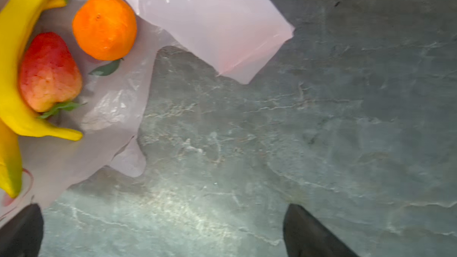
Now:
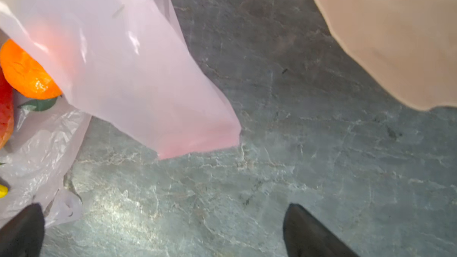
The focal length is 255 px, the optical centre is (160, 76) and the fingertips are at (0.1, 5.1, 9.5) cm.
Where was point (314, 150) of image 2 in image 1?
[383, 81]
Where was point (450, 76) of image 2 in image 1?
out of view
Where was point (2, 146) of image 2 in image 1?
[78, 92]
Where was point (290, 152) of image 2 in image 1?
[355, 86]
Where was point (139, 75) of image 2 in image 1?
out of view
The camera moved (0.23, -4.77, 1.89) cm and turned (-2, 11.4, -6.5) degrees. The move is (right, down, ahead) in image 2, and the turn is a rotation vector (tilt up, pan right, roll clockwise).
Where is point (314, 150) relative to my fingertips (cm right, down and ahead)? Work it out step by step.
In image 1: (383, 81)
Lens distortion: small, but non-square pixels can throw off triangulation
Depth: about 22.9 cm
Right of the camera: about 13.9 cm
Down from the camera: about 6.2 cm
Offset = (right, down, depth) - fingertips = (13.9, 6.2, 22.9) - (0.1, 5.1, 9.5) = (13.8, 1.1, 13.4) cm
If I closed now, would that point be between the fingertips? no
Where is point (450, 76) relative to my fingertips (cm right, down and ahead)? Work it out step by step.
In image 1: out of view, so can't triangulate
Depth: about 19.4 cm
Right of the camera = (x - centre x) * depth / focal length = (450 - 160) * 19.4 / 255 = 22.1 cm
Down from the camera = (y - centre y) * depth / focal length = (76 - 76) * 19.4 / 255 = 0.0 cm
Offset = (right, down, depth) - fingertips = (22.1, 0.0, 19.4) - (0.1, 5.1, 9.5) = (22.0, -5.1, 9.9) cm
If I closed now, would that point be between the fingertips? no
